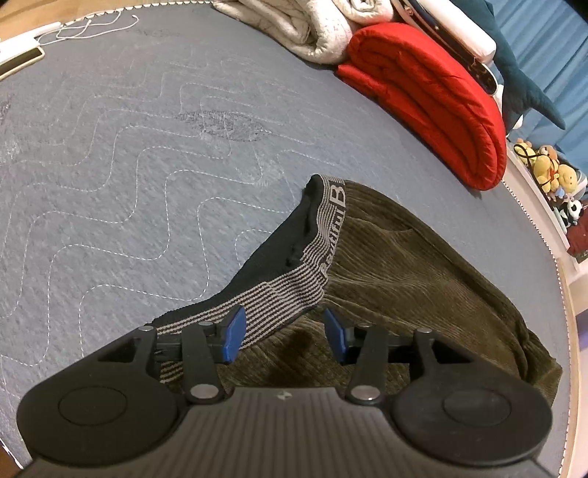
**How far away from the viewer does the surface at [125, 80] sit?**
Looks like 34.6 cm.

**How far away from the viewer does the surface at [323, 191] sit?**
Looks like 32.8 cm.

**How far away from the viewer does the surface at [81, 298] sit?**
Looks like 18.8 cm.

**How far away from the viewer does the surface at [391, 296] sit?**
Looks like 30.2 cm.

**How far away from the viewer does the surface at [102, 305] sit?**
Looks like 19.5 cm.

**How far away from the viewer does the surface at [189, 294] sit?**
Looks like 23.7 cm.

